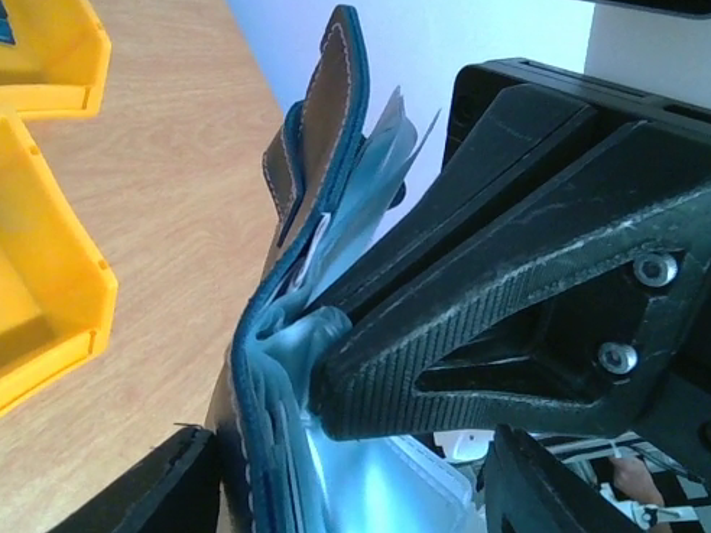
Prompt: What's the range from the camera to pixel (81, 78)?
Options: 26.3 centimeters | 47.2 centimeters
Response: 47.2 centimeters

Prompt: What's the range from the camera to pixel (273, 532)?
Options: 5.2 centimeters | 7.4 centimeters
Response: 7.4 centimeters

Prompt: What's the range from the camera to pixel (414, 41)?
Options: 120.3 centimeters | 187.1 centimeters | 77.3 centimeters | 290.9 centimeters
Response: 77.3 centimeters

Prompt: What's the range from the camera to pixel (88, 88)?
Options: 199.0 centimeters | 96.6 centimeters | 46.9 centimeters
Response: 46.9 centimeters

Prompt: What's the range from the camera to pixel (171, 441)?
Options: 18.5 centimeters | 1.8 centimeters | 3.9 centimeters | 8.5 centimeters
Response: 8.5 centimeters

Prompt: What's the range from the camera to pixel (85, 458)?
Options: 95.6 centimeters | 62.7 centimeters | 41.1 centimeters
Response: 41.1 centimeters

